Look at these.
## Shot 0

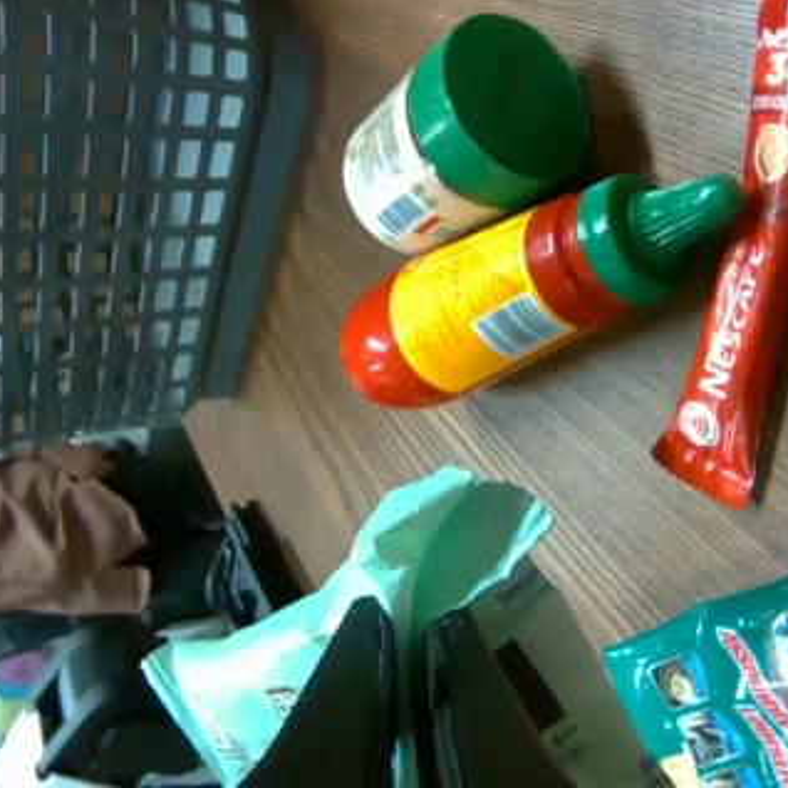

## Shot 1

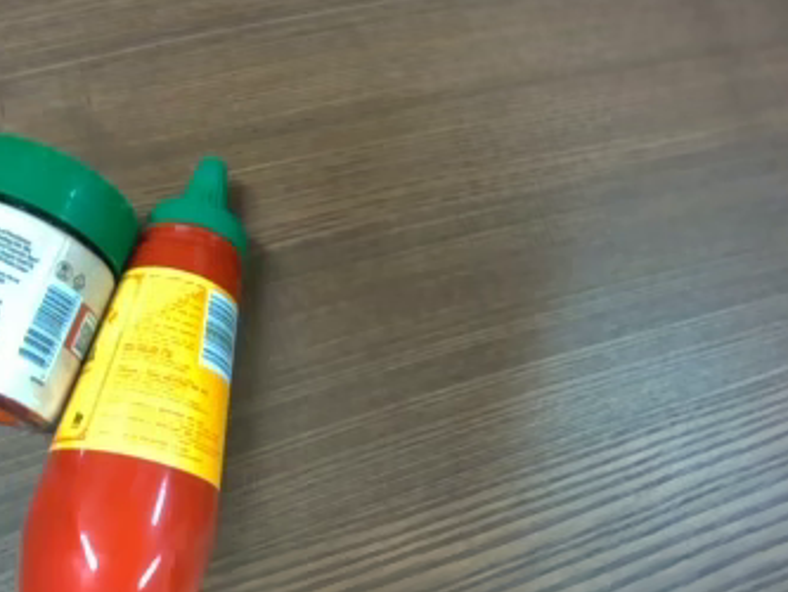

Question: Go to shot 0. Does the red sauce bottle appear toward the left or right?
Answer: right

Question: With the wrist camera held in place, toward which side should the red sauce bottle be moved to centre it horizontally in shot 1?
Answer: right

